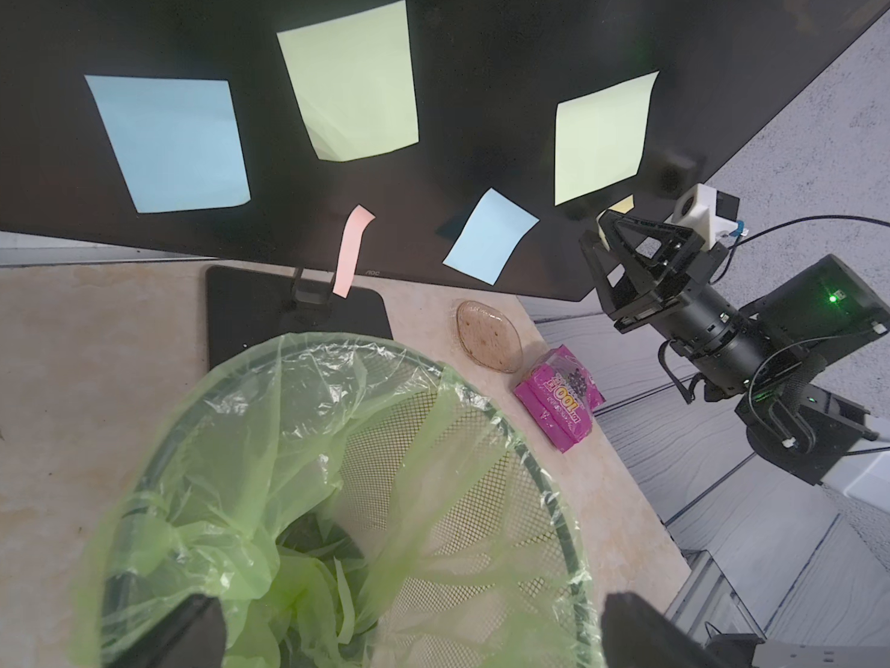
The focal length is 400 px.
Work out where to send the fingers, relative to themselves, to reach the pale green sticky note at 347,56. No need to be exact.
Left 28 millimeters, up 133 millimeters, forward 226 millimeters

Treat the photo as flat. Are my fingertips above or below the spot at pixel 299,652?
Above

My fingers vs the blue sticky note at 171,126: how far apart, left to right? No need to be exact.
Left 138 millimeters

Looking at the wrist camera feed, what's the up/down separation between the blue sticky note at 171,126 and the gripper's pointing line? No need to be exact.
Up 99 millimeters

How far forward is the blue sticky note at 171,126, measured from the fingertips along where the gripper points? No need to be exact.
222 millimeters

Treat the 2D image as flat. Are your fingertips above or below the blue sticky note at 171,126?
Below

